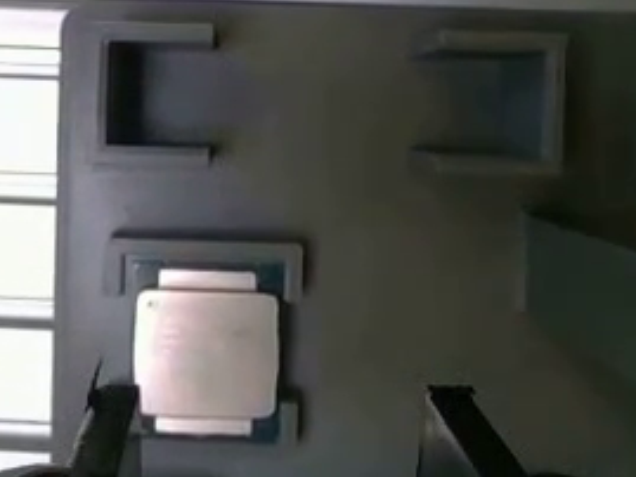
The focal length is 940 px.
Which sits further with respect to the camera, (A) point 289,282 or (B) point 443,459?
(A) point 289,282

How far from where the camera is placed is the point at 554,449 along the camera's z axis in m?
0.308

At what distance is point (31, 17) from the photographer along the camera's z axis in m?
0.278

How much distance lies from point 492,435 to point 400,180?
0.155 meters

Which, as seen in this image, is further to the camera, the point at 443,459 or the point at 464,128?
the point at 464,128

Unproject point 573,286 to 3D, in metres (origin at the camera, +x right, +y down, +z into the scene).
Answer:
(0.066, 0.012, 0.256)

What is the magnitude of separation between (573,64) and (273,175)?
98mm

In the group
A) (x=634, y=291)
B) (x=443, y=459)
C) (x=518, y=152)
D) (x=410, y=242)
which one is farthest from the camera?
(x=410, y=242)

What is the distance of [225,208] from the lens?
0.936 feet

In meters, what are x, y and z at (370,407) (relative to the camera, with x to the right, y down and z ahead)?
(0.015, 0.051, 0.299)

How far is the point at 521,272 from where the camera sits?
298 mm

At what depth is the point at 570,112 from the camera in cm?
29.3

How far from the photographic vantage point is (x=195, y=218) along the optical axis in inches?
11.20

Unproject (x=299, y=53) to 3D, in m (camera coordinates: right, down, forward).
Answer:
(-0.006, -0.057, 0.282)

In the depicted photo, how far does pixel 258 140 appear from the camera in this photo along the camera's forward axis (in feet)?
0.931

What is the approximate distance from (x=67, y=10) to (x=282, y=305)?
0.112 meters

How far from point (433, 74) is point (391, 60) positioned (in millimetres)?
14

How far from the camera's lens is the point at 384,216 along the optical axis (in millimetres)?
291

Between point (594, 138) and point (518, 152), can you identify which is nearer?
point (518, 152)

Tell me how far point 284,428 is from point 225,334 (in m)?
0.035

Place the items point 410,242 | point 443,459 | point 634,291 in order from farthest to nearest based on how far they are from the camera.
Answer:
point 410,242 > point 634,291 > point 443,459

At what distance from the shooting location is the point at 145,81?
278 mm

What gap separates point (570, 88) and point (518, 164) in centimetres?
5.3
